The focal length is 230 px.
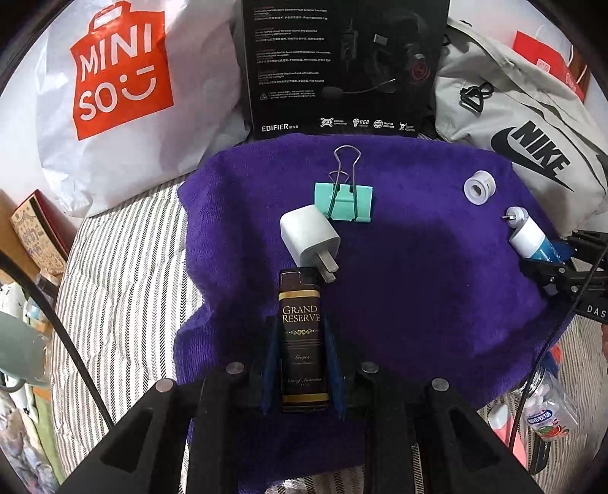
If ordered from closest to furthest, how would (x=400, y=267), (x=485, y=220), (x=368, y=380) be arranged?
(x=368, y=380), (x=400, y=267), (x=485, y=220)

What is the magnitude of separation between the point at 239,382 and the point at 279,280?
0.231 feet

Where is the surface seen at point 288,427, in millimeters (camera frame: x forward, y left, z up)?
(99, 6, -85)

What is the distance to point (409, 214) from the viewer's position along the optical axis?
0.564 ft

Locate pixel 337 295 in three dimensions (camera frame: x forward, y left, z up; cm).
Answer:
(13.8, -2.2, -1.9)

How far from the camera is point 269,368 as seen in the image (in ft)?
0.268

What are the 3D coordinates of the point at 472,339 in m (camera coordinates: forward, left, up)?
(0.120, -0.116, -0.051)

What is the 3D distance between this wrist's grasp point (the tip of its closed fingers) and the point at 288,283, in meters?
0.024

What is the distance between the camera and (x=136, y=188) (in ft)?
0.569

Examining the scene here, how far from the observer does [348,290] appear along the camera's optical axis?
140 mm

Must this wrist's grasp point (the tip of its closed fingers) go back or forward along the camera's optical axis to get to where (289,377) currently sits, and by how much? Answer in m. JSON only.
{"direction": "back", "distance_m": 0.025}

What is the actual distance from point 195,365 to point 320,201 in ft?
0.420

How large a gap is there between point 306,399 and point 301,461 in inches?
1.52

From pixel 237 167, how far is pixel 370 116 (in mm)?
169

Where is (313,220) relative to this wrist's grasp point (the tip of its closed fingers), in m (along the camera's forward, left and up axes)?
(0.003, -0.008, 0.060)

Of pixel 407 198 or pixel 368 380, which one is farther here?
pixel 407 198

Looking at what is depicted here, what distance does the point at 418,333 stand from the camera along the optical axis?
0.409 feet

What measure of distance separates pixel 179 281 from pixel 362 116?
0.812ft

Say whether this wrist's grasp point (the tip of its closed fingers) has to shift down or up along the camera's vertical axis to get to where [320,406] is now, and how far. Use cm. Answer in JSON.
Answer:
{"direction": "down", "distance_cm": 3.4}

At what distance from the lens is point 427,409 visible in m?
0.056

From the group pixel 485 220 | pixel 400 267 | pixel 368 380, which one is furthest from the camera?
pixel 485 220

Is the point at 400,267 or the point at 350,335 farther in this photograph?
the point at 400,267

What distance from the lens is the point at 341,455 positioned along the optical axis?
3.57 inches

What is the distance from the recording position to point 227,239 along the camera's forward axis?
0.415ft

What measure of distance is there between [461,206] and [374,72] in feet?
0.536

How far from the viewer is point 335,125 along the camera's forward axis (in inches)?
8.99

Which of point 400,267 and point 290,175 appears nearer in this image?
point 400,267
